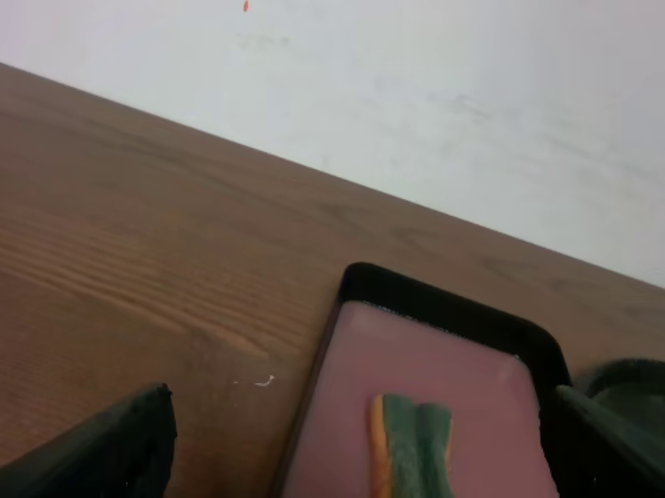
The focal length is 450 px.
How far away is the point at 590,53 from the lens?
494 mm

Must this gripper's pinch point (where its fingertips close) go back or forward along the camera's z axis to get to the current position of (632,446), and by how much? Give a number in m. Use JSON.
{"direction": "back", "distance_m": 0.030}

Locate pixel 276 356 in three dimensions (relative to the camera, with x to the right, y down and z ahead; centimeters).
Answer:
(-3.9, 7.5, 31.9)

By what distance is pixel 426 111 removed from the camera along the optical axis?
0.547m

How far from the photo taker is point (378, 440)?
0.261 m

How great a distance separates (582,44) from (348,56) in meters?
0.267

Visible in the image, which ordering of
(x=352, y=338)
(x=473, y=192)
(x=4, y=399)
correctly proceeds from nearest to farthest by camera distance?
(x=4, y=399) < (x=352, y=338) < (x=473, y=192)

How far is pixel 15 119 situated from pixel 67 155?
8.9 centimetres

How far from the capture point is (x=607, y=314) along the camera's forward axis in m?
0.505

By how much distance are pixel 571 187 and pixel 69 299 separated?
1.863 ft

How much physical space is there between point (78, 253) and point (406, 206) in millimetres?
382

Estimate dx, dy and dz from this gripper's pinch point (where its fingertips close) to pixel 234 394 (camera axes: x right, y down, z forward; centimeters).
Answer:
(-6.5, 5.7, 18.9)

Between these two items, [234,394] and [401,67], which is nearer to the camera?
[234,394]

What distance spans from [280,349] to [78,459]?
0.262 metres

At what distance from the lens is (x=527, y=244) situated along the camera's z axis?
0.606 metres

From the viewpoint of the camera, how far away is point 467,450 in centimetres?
29.0

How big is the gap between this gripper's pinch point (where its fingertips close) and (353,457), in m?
0.193

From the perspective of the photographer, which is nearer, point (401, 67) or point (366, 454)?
point (366, 454)

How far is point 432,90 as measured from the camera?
1.752 feet

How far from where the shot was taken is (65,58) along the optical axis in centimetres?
58.0

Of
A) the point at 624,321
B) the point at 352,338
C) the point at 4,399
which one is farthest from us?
the point at 624,321

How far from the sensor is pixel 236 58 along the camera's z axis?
1.790 ft

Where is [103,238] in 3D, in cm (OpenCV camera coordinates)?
(-18.4, -0.8, 37.2)

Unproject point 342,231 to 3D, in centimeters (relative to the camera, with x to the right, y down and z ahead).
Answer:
(1.2, -1.9, 49.1)

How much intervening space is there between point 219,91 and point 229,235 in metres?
0.239

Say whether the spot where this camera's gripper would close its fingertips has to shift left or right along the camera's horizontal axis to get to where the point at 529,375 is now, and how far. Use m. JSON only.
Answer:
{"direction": "right", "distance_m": 0.161}

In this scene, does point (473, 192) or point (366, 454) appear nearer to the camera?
point (366, 454)
